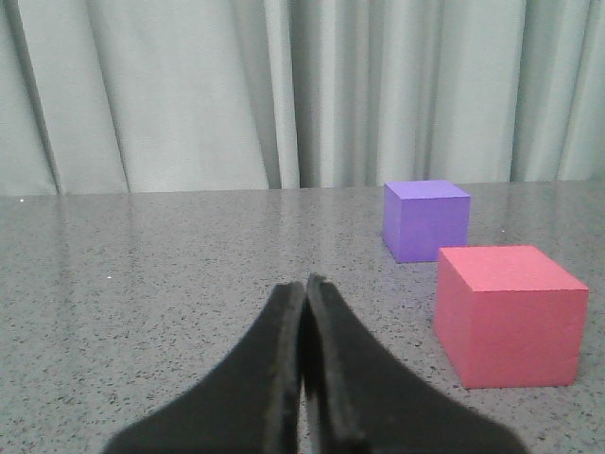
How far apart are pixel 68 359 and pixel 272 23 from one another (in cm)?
45.9

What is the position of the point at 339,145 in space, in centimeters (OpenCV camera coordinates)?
(5.2, -8.6, 65.8)

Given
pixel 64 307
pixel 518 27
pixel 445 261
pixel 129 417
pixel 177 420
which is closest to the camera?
pixel 177 420

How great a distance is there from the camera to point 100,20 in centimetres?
59.4

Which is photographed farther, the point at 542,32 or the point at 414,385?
the point at 542,32

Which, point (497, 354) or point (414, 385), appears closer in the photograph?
point (414, 385)

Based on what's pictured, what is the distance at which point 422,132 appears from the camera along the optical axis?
69.2 cm

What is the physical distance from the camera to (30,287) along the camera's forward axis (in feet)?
1.25

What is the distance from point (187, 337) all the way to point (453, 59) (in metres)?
0.53

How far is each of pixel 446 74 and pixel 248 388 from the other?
2.172 ft

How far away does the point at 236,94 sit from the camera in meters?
0.62

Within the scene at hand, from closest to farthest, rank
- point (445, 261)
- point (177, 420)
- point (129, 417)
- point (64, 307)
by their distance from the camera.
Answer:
1. point (177, 420)
2. point (129, 417)
3. point (445, 261)
4. point (64, 307)

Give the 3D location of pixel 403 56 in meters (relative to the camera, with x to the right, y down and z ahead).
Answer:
(0.133, -0.200, 0.622)

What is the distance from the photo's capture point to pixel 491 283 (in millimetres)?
245

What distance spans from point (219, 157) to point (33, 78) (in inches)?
10.20

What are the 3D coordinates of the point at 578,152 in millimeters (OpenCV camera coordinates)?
(396, -77, 674)

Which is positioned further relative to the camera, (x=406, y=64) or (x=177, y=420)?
(x=406, y=64)

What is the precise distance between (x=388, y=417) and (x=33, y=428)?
23.7 centimetres

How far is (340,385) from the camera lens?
71mm

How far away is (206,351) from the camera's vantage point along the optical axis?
0.953ft

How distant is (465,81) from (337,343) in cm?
63.5

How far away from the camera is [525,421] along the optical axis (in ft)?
0.75

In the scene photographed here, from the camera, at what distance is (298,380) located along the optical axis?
91 mm
